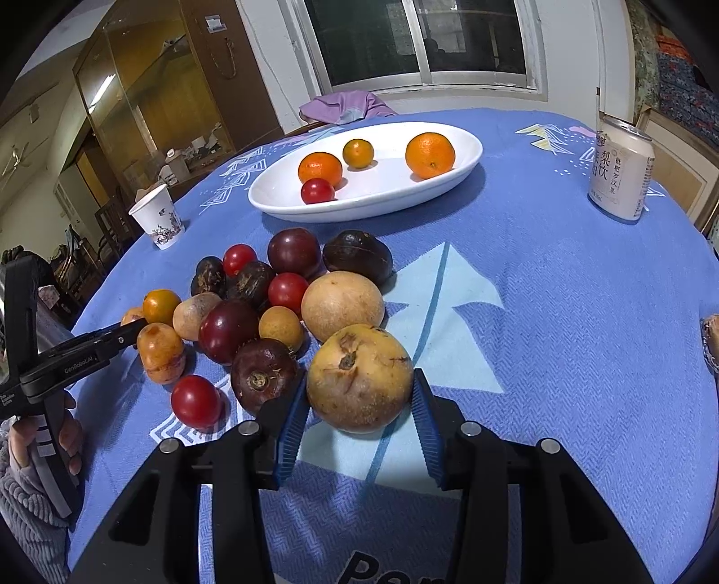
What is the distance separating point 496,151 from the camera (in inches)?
11.26

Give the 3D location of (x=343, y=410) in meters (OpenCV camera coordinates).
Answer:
(-0.007, 0.039, 0.100)

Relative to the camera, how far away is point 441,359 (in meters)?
0.134

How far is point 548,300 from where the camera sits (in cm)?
14.0

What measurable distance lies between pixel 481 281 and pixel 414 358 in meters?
0.066

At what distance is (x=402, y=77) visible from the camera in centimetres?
102.7

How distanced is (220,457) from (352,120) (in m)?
1.144

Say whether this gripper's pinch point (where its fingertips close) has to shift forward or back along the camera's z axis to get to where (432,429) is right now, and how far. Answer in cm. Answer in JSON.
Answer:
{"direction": "back", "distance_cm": 4.9}

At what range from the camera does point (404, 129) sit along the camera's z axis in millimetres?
325

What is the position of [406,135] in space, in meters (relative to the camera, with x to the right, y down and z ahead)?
(0.061, -0.233, 0.324)

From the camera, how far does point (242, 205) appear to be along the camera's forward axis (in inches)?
13.42

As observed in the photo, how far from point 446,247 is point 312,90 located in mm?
1465

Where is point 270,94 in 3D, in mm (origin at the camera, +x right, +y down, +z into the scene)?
(-492, -1142, 1108)

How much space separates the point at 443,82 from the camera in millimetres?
979

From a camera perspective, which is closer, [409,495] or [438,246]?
[409,495]

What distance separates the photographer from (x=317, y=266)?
189 millimetres

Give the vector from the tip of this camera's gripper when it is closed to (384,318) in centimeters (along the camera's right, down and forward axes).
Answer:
(1.2, -2.9, 3.2)

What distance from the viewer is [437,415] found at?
0.279ft

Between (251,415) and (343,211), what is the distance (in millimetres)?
149

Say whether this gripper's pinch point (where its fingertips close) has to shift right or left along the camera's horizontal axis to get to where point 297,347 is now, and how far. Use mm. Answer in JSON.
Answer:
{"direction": "left", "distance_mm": 37}

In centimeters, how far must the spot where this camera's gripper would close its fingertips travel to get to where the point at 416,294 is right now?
6.6

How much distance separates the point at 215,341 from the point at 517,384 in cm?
16.0

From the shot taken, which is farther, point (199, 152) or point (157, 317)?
point (199, 152)

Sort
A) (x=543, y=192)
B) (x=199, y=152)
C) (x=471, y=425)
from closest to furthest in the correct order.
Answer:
(x=471, y=425) → (x=543, y=192) → (x=199, y=152)

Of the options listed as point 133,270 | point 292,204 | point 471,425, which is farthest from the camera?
point 133,270

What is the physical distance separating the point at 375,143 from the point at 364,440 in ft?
1.202

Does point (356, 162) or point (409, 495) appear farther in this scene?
point (356, 162)
